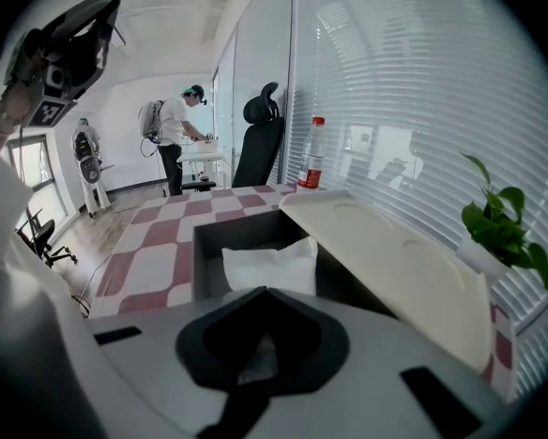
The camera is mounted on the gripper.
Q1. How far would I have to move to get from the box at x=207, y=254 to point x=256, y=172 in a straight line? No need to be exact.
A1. approx. 0.53 m

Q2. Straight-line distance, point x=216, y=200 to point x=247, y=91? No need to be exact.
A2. approx. 1.18 m

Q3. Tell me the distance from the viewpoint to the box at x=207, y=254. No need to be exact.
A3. approx. 0.18 m

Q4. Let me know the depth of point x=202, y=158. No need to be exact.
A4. approx. 1.27 m

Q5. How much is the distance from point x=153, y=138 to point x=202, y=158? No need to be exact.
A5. approx. 0.67 m

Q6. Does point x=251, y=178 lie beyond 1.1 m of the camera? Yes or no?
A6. no

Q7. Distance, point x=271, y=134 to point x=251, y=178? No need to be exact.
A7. approx. 0.23 m

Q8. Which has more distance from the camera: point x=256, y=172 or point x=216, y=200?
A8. point x=256, y=172

